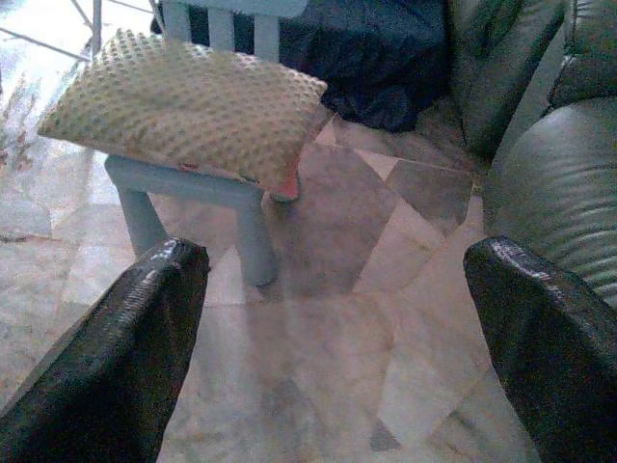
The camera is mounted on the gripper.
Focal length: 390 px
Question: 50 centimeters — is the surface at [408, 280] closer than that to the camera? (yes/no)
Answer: no

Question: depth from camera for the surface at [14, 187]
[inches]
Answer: The surface at [14, 187] sits about 40.0 inches away.

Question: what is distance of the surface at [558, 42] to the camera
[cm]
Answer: About 69.4 centimeters.

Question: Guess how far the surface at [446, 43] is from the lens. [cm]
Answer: It's 113.6 centimeters away.

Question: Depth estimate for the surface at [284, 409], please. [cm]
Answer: Looks like 73.3 centimeters.

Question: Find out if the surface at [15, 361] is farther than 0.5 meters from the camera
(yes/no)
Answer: yes

